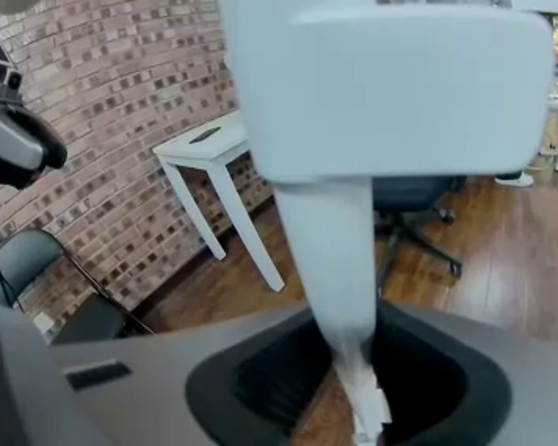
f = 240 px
estimated depth of point (536, 252) = 27.6in
true distance point (543, 233) to point (532, 240) = 3.8in
point (282, 302) depth (from camera) = 45.6in
